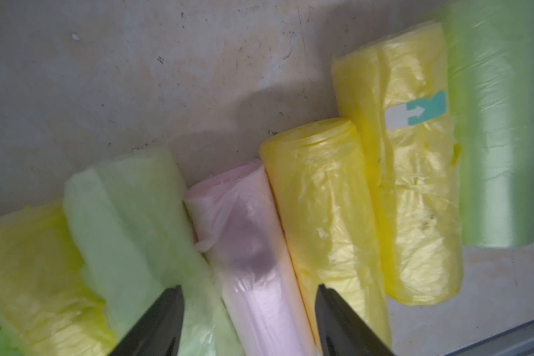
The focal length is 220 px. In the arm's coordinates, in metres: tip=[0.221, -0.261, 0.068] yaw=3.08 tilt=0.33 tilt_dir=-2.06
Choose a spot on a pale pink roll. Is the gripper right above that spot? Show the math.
Pale pink roll: pixel (230, 204)
Spot straight below the gripper: (239, 270)
Gap right in the image ≈ -0.004 m
Gap up in the image ≈ 0.032 m
Image right, in the arm's axes = (cos(yaw), sin(yaw)) = (cos(3.08), sin(3.08)) = (-0.998, 0.062)
Image up, in the arm's axes = (-sin(yaw), cos(yaw)) = (-0.062, -0.998)
Move = gap right × image right + gap up × image up = -0.004 × (-0.998, 0.062) + 0.032 × (-0.062, -0.998) = (0.002, -0.032) m
Target = tip + move = (0.221, -0.261) + (0.002, -0.032) = (0.223, -0.293) m
Length of the move = √(0.002² + (-0.032)²) = 0.032 m
Lined up (within 0.02 m)? 0.032 ≥ 0.02, so no
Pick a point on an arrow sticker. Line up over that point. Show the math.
Arrow sticker: pixel (404, 115)
Spot straight below the gripper: (239, 270)
Gap right in the image ≈ 0.073 m
Gap up in the image ≈ 0.071 m
Image right, in the arm's axes = (cos(yaw), sin(yaw)) = (cos(3.08), sin(3.08)) = (-0.998, 0.062)
Image up, in the arm's axes = (-sin(yaw), cos(yaw)) = (-0.062, -0.998)
Move = gap right × image right + gap up × image up = 0.073 × (-0.998, 0.062) + 0.071 × (-0.062, -0.998) = (-0.077, -0.066) m
Target = tip + move = (0.221, -0.261) + (-0.077, -0.066) = (0.144, -0.327) m
Length of the move = √((-0.077)² + (-0.066)²) = 0.101 m
Lined up to begin with (within 0.02 m)? 0.101 ≥ 0.02, so no
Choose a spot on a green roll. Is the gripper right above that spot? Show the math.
Green roll: pixel (488, 21)
Spot straight below the gripper: (239, 270)
Gap right in the image ≈ 0.109 m
Gap up in the image ≈ 0.109 m
Image right, in the arm's axes = (cos(yaw), sin(yaw)) = (cos(3.08), sin(3.08)) = (-0.998, 0.062)
Image up, in the arm's axes = (-sin(yaw), cos(yaw)) = (-0.062, -0.998)
Move = gap right × image right + gap up × image up = 0.109 × (-0.998, 0.062) + 0.109 × (-0.062, -0.998) = (-0.116, -0.102) m
Target = tip + move = (0.221, -0.261) + (-0.116, -0.102) = (0.105, -0.363) m
Length of the move = √((-0.116)² + (-0.102)²) = 0.154 m
Lined up (within 0.02 m)? 0.154 ≥ 0.02, so no
